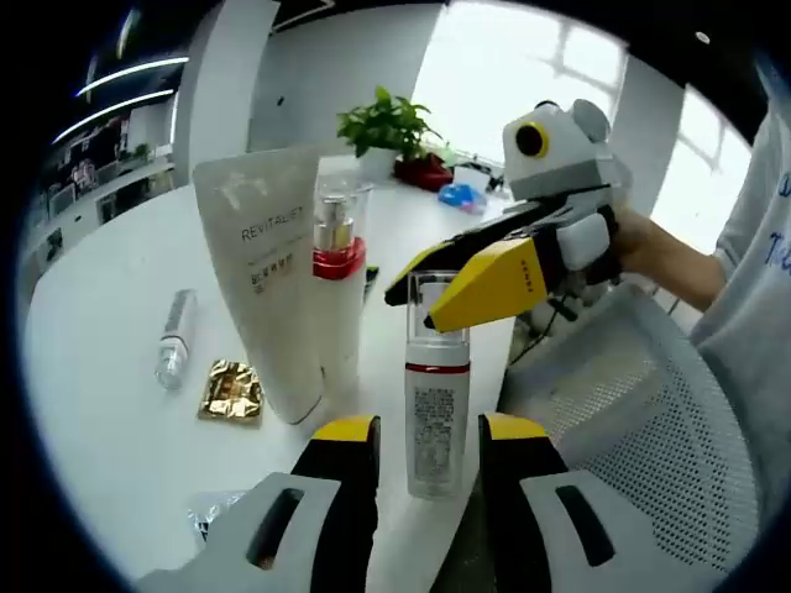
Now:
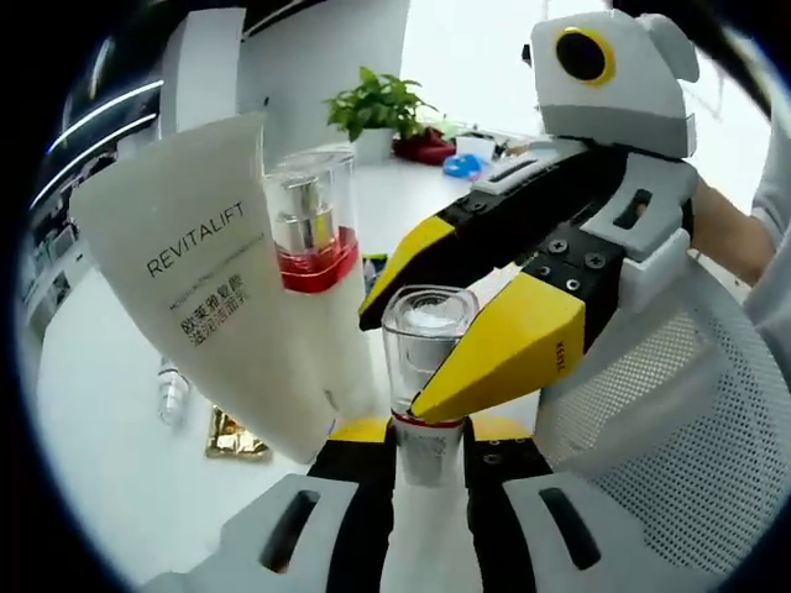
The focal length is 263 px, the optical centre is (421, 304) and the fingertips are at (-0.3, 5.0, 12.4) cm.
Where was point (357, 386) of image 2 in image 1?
[345, 368]
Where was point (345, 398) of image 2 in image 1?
[334, 378]
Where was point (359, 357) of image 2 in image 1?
[350, 342]
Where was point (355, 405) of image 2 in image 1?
[340, 386]
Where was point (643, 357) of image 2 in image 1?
[598, 375]
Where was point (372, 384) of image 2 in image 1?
[356, 370]
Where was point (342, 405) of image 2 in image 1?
[330, 384]
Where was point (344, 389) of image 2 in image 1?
[334, 370]
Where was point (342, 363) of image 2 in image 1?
[338, 345]
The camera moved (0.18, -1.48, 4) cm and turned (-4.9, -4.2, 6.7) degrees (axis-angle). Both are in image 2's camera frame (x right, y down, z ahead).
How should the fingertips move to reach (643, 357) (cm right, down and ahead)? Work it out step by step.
Same point in image 1: (598, 375)
Lens distortion: too large to triangulate
Depth: about 14.0 cm
Right of the camera: about 16.5 cm
Down from the camera: about 3.9 cm
From the fingertips = (right, down, depth) - fingertips = (16.5, 3.9, 14.0) - (-0.3, 5.0, 12.4) = (16.8, -1.1, 1.6) cm
Between the fingers? no
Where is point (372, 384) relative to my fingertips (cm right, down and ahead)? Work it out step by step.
Same point in image 1: (356, 370)
Lens distortion: small
With the camera's turn undone = (356, 370) rotated by (4.9, 4.2, -6.7) degrees = (384, 352)
Disparity in y = 352 - 384 = -32 px
Pixels from centre = 352 - 304 = 48 px
Depth = (focal length * move down - pixels from centre * move ahead) / disparity = (263 * (-1.48) - 48 * 4) / (-32) = (-389.24 - 192) / (-32) = -581.24 / (-32) = 18.2 cm
Right of the camera: about -3.5 cm
Down from the camera: about 5.8 cm
From the fingertips = (right, down, depth) - fingertips = (-3.5, 5.8, 18.2) - (-0.3, 5.0, 12.4) = (-3.2, 0.8, 5.8) cm
Between the fingers? no
